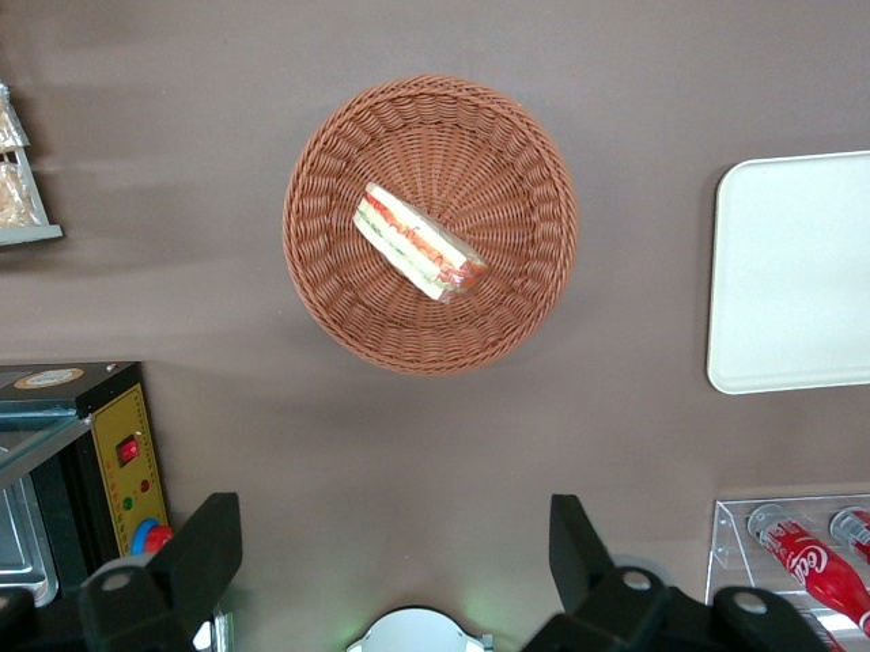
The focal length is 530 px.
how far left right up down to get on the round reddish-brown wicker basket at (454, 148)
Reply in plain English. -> Move 3.1 cm right and 17.6 cm up to align with the round reddish-brown wicker basket at (454, 148).
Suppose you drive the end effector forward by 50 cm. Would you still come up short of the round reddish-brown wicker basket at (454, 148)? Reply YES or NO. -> NO
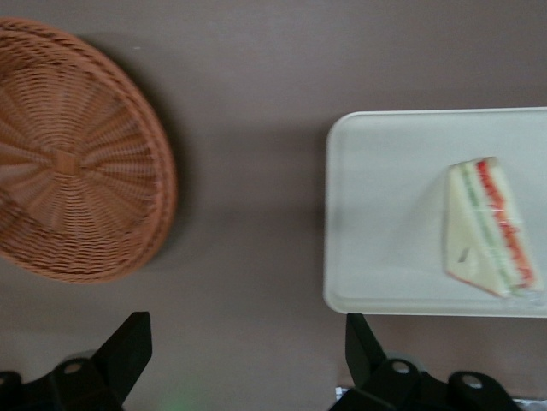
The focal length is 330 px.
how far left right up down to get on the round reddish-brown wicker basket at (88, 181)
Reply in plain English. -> Move 21.7 cm left and 4.6 cm up to align with the round reddish-brown wicker basket at (88, 181).
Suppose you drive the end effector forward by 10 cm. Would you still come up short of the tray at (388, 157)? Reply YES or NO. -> YES
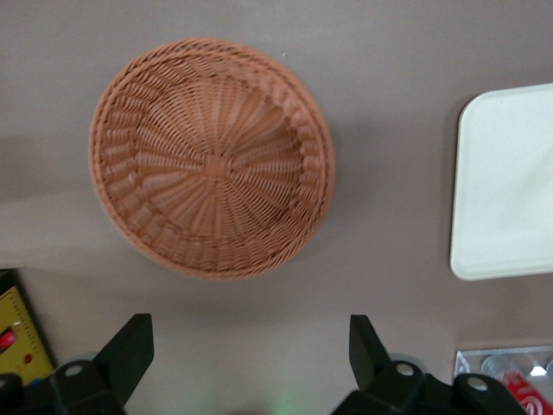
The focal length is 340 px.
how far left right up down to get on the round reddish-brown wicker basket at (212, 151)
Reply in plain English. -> Move 7.1 cm left and 8.4 cm up to align with the round reddish-brown wicker basket at (212, 151).
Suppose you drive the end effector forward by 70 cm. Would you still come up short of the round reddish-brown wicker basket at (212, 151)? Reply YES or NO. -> NO
